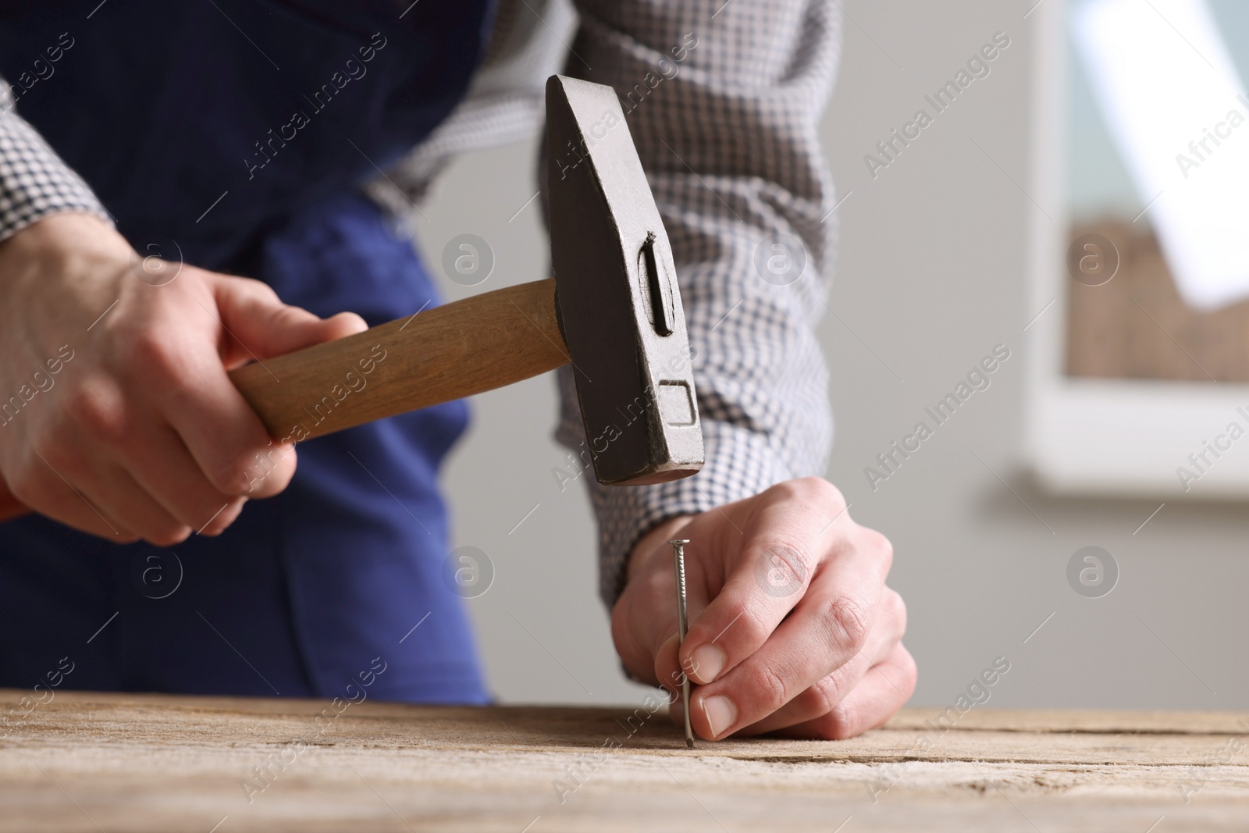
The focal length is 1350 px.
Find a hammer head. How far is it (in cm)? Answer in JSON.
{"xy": [617, 293], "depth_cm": 35.6}
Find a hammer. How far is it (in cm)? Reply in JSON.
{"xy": [534, 322], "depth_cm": 38.3}
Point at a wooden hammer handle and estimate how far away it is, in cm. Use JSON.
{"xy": [407, 364], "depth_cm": 39.6}
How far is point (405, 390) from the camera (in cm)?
40.0
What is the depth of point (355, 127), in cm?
51.9
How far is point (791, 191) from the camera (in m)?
0.527
